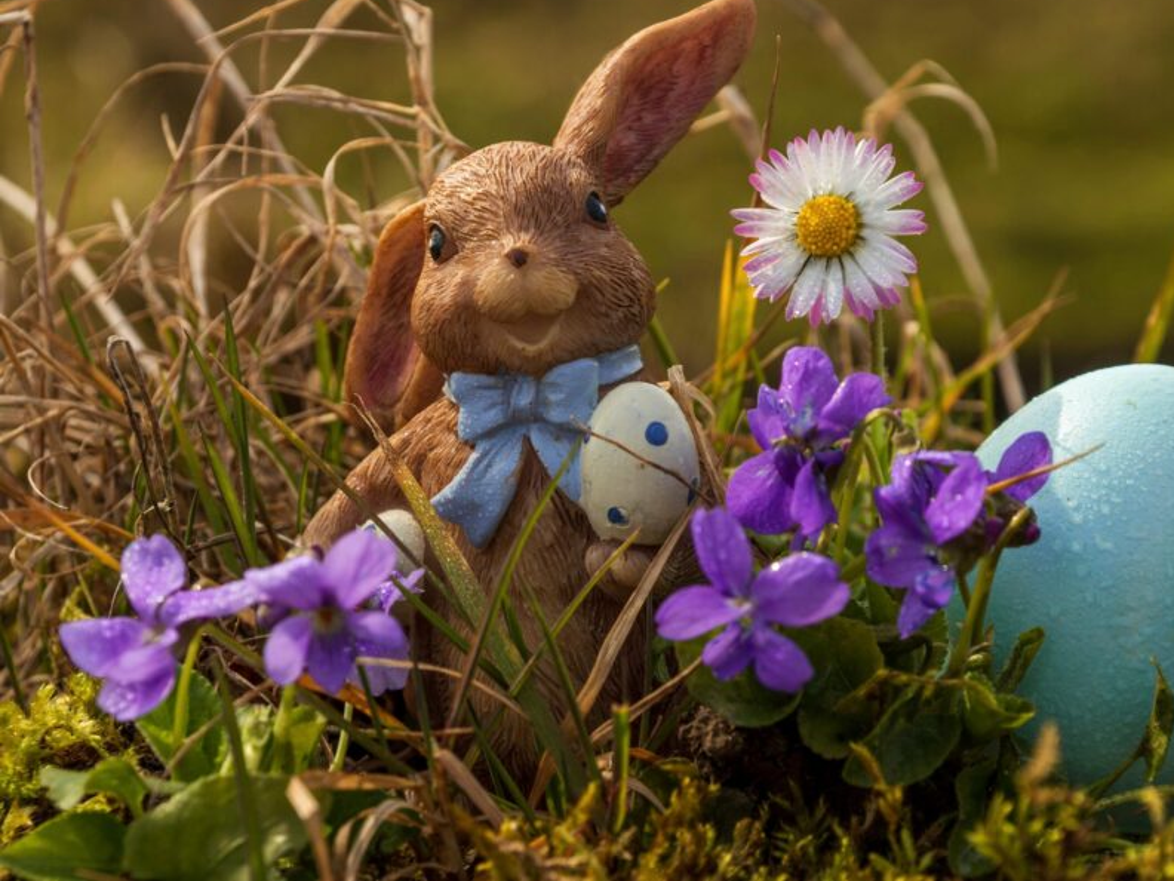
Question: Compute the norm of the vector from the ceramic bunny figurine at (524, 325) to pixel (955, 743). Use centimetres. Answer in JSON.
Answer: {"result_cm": 7.5}

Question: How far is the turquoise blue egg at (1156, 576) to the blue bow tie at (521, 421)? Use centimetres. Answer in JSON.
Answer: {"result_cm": 8.2}

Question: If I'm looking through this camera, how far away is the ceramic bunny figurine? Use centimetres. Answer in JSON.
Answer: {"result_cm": 29.8}

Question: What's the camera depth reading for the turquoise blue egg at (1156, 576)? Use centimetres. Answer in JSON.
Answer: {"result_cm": 28.8}

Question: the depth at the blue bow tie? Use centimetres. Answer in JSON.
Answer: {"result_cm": 30.1}

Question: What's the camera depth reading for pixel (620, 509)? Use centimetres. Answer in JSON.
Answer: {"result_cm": 29.2}

